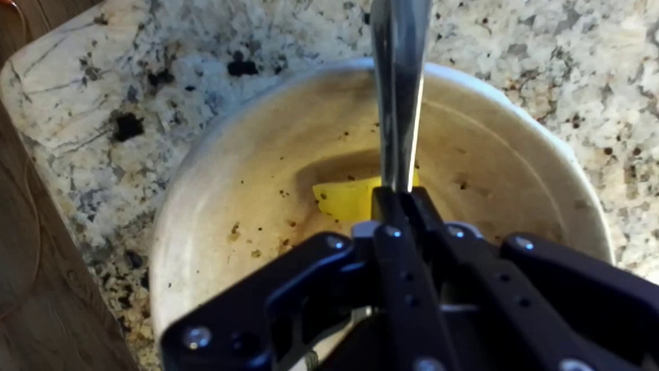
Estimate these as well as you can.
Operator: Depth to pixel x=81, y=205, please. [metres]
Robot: 0.257
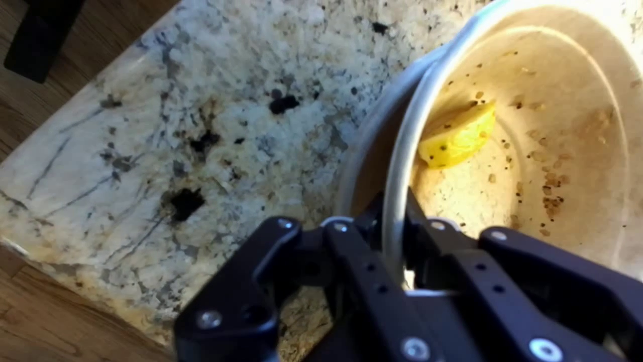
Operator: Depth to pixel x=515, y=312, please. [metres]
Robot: 0.078
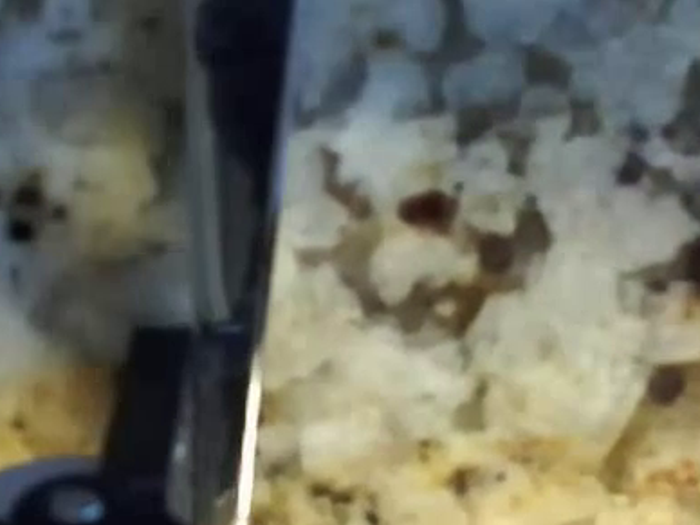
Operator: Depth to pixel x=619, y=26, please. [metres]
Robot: 0.150
